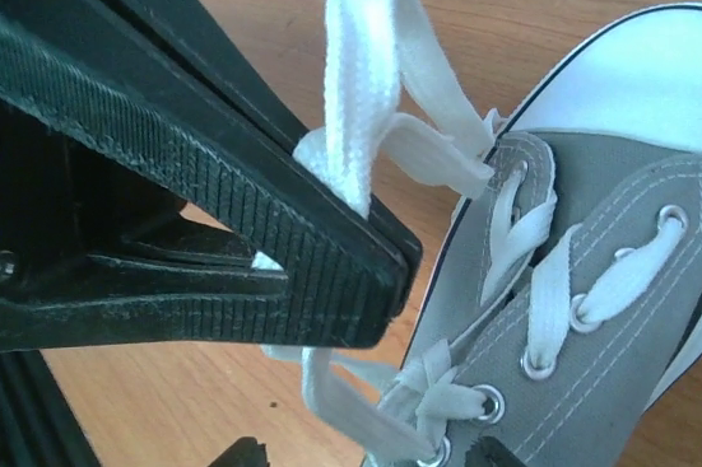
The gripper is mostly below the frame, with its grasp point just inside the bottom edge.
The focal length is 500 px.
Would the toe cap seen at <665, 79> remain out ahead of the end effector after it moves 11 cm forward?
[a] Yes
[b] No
b
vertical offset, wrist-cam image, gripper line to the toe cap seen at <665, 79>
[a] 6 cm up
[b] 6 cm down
a
